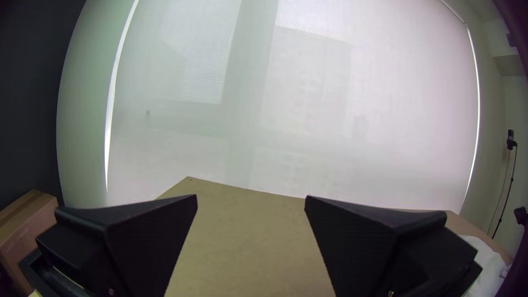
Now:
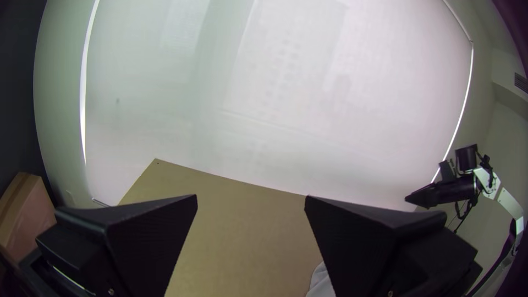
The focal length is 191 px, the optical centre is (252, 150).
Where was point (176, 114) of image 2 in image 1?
[212, 123]
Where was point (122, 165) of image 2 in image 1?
[149, 187]
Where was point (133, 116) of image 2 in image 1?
[164, 129]
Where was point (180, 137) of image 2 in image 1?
[216, 149]
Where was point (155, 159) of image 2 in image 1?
[187, 177]
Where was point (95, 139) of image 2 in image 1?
[120, 159]
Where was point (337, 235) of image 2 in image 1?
on the gripper
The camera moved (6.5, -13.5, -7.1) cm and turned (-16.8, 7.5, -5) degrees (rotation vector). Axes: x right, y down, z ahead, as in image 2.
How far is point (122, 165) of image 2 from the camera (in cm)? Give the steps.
Same point in image 1: (149, 187)
Lens distortion: too large to triangulate
Depth by eye ≈ 63.2 cm
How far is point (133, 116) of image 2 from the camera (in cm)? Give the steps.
Same point in image 1: (164, 129)
Lens distortion: too large to triangulate
Depth by eye ≈ 55.3 cm
